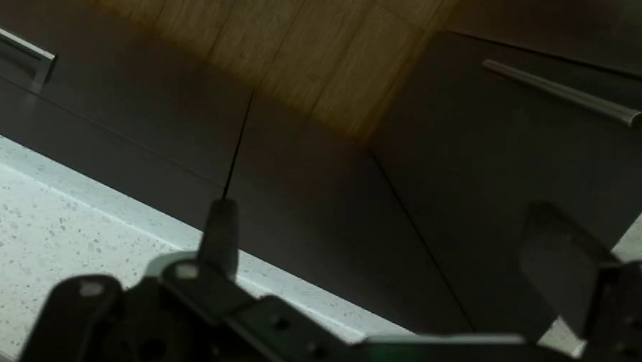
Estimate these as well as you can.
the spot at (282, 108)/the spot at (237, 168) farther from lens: the spot at (282, 108)
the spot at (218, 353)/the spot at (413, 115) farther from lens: the spot at (413, 115)
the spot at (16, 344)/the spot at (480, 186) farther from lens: the spot at (480, 186)
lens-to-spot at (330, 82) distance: 124.6 cm
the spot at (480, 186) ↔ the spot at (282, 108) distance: 58.8 cm
